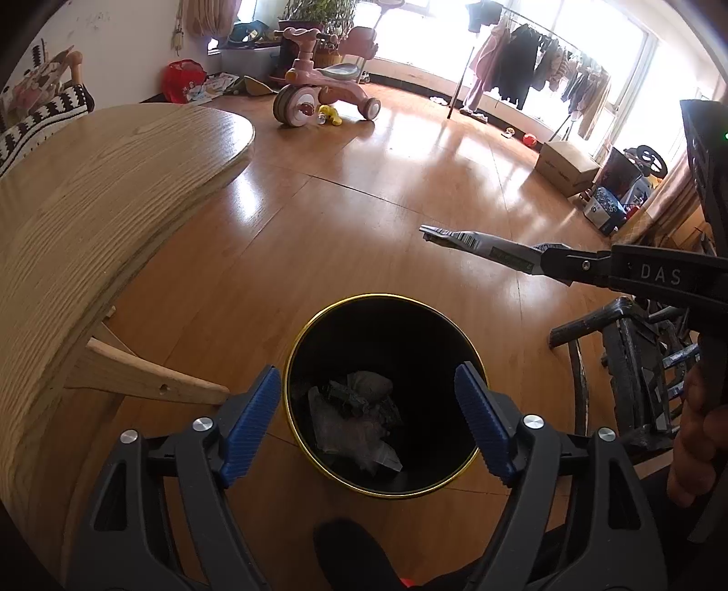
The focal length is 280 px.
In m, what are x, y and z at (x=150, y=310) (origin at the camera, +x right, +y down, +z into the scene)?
(-0.503, 0.039, 0.515)

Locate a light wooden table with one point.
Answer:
[91, 204]

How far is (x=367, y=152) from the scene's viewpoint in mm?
1157

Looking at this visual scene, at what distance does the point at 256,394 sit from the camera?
0.090 metres

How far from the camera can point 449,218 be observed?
965 mm

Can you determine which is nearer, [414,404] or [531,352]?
[414,404]

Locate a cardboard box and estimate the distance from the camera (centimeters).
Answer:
(566, 166), 149.2 centimeters

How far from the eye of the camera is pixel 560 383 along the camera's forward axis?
64.1 centimetres

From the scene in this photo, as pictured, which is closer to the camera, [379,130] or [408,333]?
[408,333]

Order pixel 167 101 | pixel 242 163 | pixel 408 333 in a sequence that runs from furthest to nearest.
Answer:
pixel 167 101, pixel 408 333, pixel 242 163

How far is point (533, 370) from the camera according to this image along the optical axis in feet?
2.131

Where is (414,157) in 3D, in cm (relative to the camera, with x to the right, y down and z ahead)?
(24.2, -66.2, 122.9)

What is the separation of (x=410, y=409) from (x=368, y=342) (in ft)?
0.505

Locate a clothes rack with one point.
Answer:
(517, 64)

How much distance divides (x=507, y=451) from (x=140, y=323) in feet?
2.309

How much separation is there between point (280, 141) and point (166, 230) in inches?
46.85

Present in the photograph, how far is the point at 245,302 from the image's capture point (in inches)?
23.28

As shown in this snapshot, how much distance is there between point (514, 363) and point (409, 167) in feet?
3.035

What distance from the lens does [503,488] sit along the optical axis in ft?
1.465

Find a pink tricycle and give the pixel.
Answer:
(318,91)

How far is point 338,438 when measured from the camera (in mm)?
357

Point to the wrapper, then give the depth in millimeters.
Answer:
(473, 241), 172 millimeters
